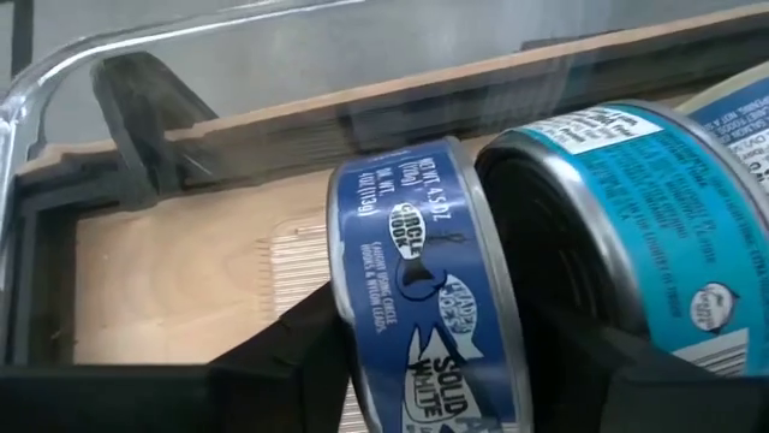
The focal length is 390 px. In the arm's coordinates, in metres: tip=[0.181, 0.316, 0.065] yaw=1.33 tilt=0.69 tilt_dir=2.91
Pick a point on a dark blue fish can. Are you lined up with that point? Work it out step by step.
Dark blue fish can: at (421, 302)
Spot straight below the gripper: (423, 288)
Offset right in the image ≈ -0.004 m
Offset up in the image ≈ -0.009 m
Image right, in the arm's axes = (cos(yaw), sin(yaw)) = (cos(1.33), sin(1.33)) = (0.238, 0.971)
Image up, in the arm's axes = (-sin(yaw), cos(yaw)) = (-0.971, 0.238)
Move = offset right * image right + offset up * image up = -0.004 * (0.238, 0.971) + (-0.009) * (-0.971, 0.238) = (0.008, -0.006) m
Target = tip + move = (0.181, 0.316) + (0.008, -0.006) = (0.189, 0.310) m
Length of the move = sqrt(0.008^2 + (-0.006)^2) = 0.010 m
Lined up (within 0.02 m)? 0.010 < 0.02, so yes
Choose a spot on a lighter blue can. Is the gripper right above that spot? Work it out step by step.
Lighter blue can: at (625, 229)
Spot straight below the gripper: (423, 288)
Offset right in the image ≈ 0.037 m
Offset up in the image ≈ 0.005 m
Image right, in the arm's axes = (cos(yaw), sin(yaw)) = (cos(1.33), sin(1.33)) = (0.238, 0.971)
Image up, in the arm's axes = (-sin(yaw), cos(yaw)) = (-0.971, 0.238)
Move = offset right * image right + offset up * image up = 0.037 * (0.238, 0.971) + 0.005 * (-0.971, 0.238) = (0.004, 0.037) m
Target = tip + move = (0.181, 0.316) + (0.004, 0.037) = (0.185, 0.353) m
Length of the move = sqrt(0.004^2 + 0.037^2) = 0.037 m
Lined up (within 0.02 m)? 0.037 >= 0.02, so no
